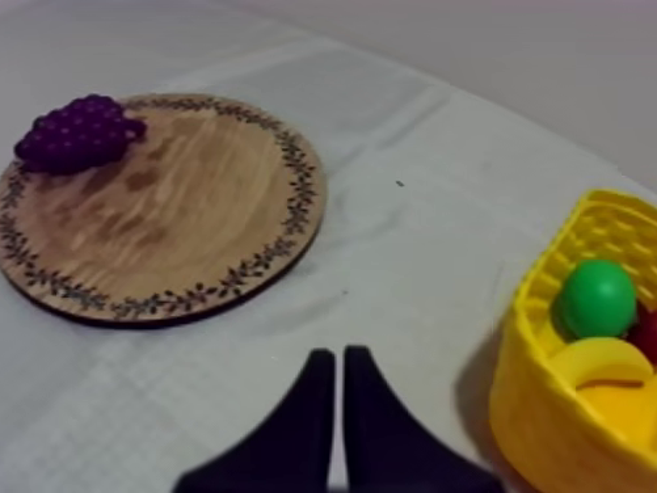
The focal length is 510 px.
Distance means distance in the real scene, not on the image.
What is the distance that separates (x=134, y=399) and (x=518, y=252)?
1.125 feet

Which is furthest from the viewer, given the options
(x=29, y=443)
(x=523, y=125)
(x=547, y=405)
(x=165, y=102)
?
(x=523, y=125)

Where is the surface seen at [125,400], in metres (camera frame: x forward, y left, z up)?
(0.294, 0.129, -0.097)

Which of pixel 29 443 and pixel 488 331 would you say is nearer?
pixel 29 443

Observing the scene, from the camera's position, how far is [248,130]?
507mm

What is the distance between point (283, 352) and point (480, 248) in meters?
0.205

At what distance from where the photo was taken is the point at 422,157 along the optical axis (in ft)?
1.721

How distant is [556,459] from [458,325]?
0.484ft

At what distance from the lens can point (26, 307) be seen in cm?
32.8

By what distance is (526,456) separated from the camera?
262 millimetres

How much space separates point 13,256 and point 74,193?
0.091 meters

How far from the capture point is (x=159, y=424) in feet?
0.943

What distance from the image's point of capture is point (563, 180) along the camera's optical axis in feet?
1.775

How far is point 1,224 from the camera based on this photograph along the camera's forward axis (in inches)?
14.58

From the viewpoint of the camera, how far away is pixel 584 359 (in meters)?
0.327

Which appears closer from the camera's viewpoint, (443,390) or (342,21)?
(443,390)

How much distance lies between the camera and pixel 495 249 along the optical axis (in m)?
0.440

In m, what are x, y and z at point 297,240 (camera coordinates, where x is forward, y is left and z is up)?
(0.398, 0.024, 0.005)

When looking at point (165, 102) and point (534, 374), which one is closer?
point (534, 374)

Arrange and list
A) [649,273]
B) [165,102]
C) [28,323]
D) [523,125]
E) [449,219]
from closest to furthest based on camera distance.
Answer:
[28,323] → [649,273] → [449,219] → [165,102] → [523,125]

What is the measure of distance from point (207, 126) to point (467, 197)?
27.3 centimetres

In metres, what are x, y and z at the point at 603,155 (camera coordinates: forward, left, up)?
(0.594, -0.361, 0.121)

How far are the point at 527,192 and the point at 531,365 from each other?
32.0cm
